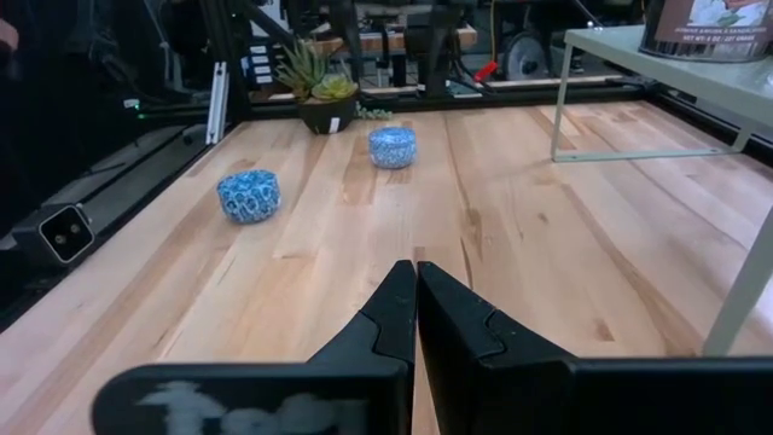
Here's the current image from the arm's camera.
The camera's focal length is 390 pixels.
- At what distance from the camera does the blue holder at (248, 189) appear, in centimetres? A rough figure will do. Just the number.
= 40
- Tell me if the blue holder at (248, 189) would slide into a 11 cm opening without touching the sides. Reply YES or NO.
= YES
